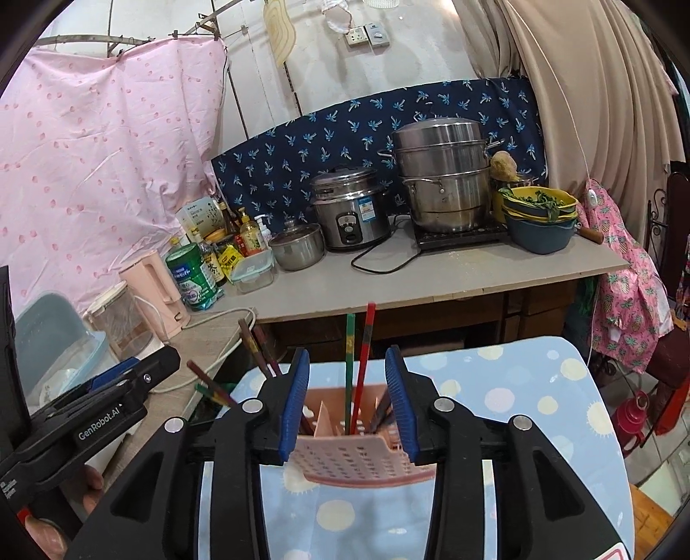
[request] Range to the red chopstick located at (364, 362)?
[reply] 25.6 cm
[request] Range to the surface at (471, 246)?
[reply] 71.9 cm
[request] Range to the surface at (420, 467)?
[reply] 25.2 cm
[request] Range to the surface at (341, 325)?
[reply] 79.8 cm
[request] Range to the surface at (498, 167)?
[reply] 68.7 cm
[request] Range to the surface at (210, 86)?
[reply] 83.6 cm
